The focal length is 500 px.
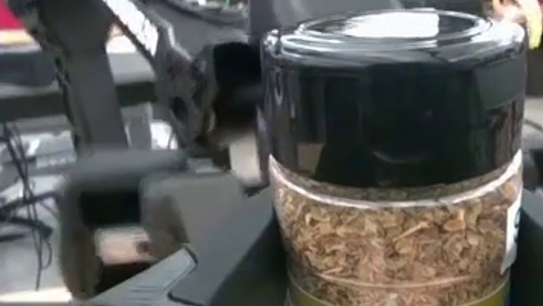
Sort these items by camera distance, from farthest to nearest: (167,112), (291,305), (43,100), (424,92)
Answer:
(43,100)
(167,112)
(291,305)
(424,92)

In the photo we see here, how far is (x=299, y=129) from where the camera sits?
0.240 ft

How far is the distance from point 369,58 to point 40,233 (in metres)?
2.813

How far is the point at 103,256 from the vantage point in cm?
17.1

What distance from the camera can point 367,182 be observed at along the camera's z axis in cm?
7.0

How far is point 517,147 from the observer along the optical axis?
74 mm

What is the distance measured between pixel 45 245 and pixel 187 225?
104.08 inches

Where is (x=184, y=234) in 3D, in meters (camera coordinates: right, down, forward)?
(-0.025, 0.024, 0.152)

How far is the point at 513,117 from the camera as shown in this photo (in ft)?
0.228

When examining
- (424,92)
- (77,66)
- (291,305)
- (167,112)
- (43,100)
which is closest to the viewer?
(424,92)

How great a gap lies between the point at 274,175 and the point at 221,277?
0.075 ft

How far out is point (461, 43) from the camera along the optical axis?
65mm

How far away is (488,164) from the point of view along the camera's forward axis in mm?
69

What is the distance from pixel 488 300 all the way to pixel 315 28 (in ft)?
0.175

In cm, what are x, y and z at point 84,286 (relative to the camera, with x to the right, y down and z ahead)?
(-5.9, 4.3, 17.4)

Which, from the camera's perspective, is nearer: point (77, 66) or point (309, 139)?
point (309, 139)

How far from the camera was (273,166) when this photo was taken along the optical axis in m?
0.083

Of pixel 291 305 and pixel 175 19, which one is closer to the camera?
pixel 291 305

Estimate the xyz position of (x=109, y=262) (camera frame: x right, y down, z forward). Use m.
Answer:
(-0.051, 0.035, 0.172)

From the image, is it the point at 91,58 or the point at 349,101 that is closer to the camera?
the point at 349,101

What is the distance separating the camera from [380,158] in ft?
0.223
